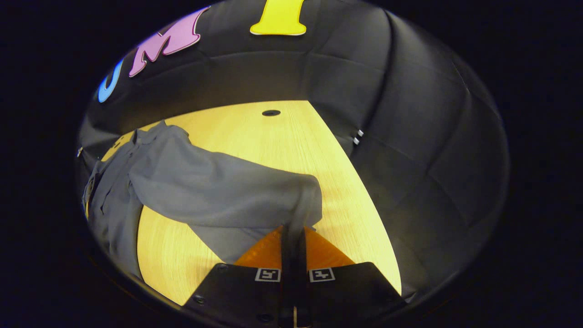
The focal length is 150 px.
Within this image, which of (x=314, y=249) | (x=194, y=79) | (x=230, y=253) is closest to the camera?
(x=314, y=249)

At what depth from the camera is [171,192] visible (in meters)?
0.166

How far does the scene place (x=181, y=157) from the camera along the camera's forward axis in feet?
0.703

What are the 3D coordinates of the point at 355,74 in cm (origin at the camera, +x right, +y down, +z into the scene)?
(22.9, -38.3, 39.1)

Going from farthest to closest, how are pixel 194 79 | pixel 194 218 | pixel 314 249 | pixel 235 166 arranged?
pixel 194 79 → pixel 235 166 → pixel 194 218 → pixel 314 249

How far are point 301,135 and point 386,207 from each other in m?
0.467

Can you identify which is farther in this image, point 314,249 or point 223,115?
point 223,115

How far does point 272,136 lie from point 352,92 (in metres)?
0.399

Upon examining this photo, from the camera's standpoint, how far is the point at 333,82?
429 millimetres

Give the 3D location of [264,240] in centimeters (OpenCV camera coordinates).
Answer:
(-2.4, 7.1, 11.1)

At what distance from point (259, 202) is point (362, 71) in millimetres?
574

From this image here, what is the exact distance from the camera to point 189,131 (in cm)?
33.6

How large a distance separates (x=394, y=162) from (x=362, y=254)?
1.454 ft

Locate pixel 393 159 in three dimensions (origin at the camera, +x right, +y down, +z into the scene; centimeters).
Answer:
(36.0, -3.4, 43.1)

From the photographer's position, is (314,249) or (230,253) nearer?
(314,249)

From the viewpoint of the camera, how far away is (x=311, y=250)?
9.4cm

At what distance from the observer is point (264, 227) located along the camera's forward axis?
0.150 metres

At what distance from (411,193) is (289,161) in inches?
17.80

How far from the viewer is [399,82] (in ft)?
1.028

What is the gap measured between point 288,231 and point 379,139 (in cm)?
51.4

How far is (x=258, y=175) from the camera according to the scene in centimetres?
20.3

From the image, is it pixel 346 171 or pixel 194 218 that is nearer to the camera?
pixel 194 218

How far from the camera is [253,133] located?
311mm
